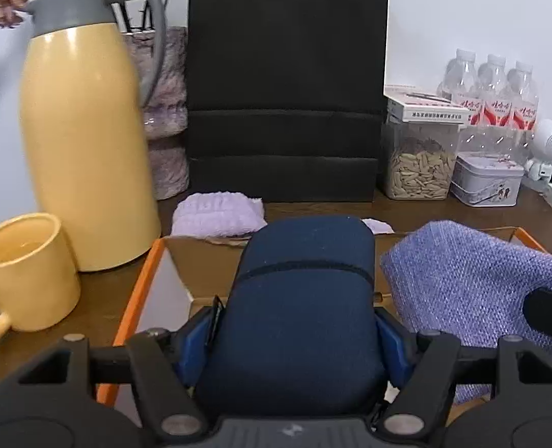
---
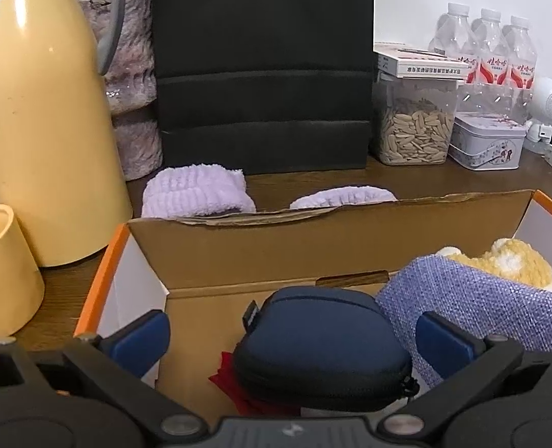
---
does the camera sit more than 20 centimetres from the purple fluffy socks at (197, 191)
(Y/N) Y
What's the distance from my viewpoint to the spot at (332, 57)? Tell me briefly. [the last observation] Its depth is about 40.2 centimetres.
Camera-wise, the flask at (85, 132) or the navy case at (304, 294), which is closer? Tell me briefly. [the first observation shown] The navy case is closer.
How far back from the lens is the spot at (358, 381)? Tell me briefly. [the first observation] About 10.9 centimetres from the camera.
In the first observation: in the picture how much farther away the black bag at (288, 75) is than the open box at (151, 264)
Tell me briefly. Close to 18.5 centimetres.
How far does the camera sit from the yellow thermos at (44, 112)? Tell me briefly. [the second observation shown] Roughly 25.7 centimetres.
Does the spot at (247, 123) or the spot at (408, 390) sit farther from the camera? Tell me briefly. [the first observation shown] It's the spot at (247, 123).
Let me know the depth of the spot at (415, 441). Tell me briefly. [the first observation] That's 5.5 centimetres.
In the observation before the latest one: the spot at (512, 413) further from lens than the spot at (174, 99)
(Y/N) N
